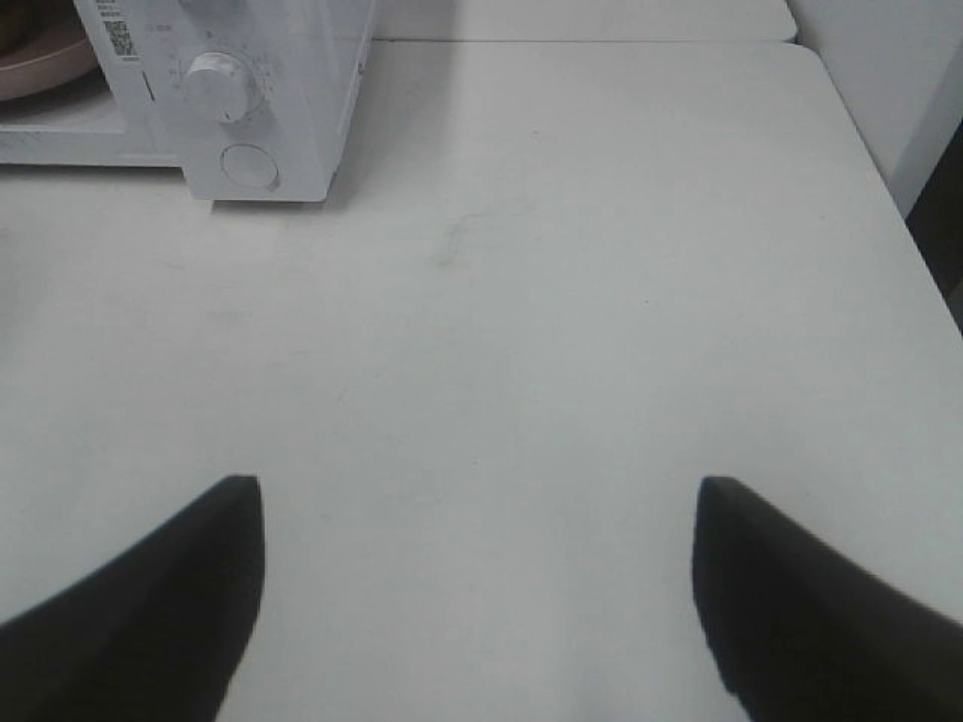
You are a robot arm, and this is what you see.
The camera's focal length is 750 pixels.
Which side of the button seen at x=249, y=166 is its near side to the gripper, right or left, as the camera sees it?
right

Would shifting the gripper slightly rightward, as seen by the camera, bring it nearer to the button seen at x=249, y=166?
no

